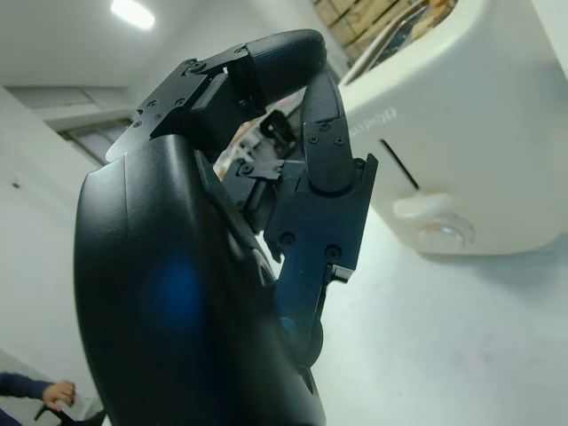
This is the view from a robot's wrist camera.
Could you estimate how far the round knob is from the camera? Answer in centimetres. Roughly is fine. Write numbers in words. nineteen centimetres
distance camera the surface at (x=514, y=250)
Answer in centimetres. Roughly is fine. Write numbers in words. eighteen centimetres
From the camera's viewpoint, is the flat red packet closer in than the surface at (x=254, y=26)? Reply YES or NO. flat red packet not visible
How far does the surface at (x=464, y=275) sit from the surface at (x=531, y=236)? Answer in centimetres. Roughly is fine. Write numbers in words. five centimetres
